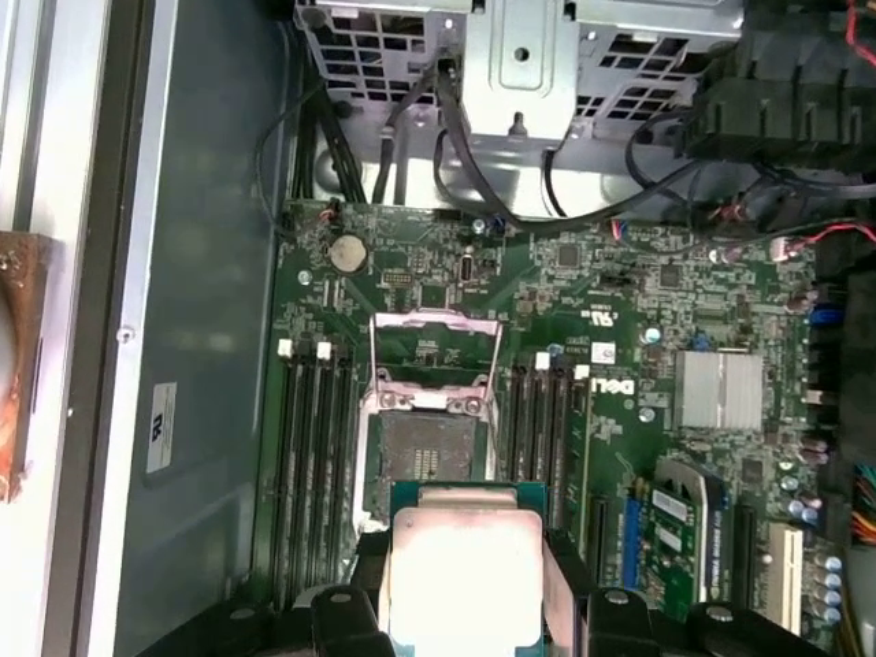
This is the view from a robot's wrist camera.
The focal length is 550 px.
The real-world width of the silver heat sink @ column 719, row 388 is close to 0.05 m.
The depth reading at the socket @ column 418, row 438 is 0.30 m.
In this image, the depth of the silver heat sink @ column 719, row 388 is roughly 0.29 m.
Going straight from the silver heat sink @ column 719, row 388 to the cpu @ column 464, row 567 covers 0.21 m.
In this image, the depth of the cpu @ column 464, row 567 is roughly 0.15 m.
